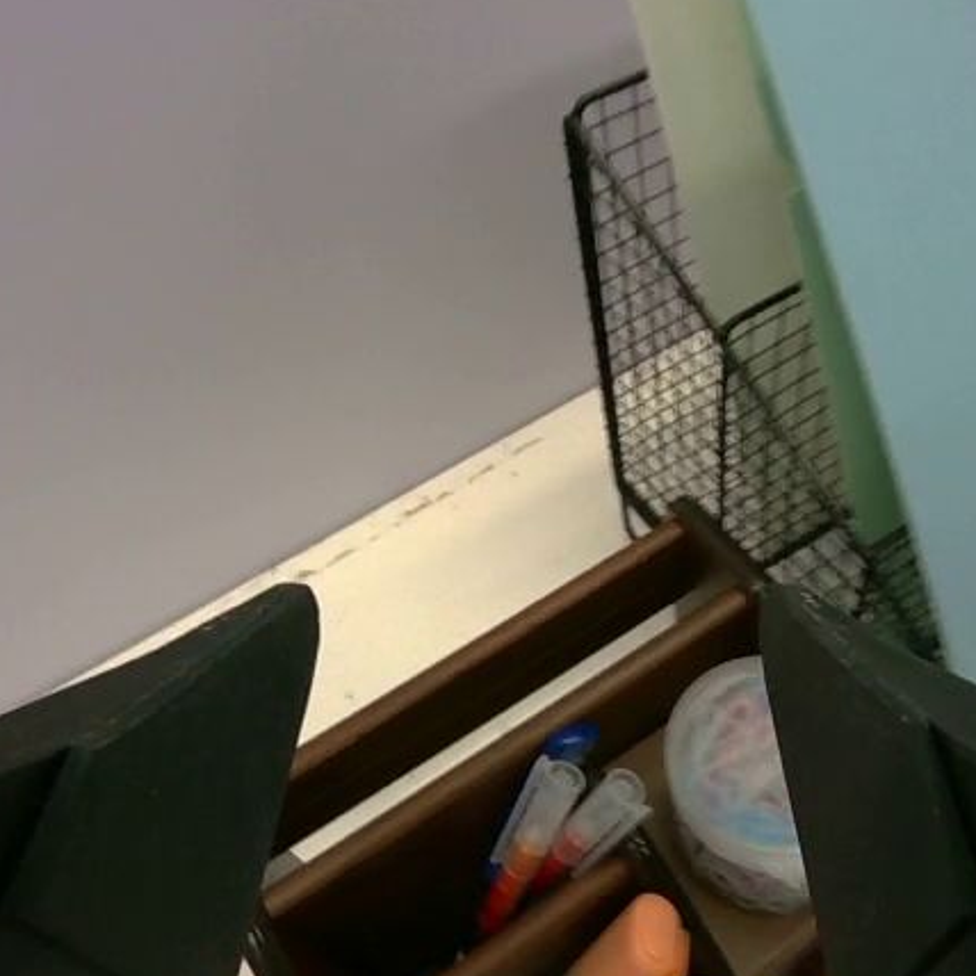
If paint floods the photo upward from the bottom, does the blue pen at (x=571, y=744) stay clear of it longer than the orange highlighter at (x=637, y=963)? yes
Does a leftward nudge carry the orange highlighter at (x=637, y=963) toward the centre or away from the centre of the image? toward the centre
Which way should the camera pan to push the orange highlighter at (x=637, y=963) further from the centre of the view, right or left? left
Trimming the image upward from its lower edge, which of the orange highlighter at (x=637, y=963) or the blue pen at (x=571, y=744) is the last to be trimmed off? the blue pen
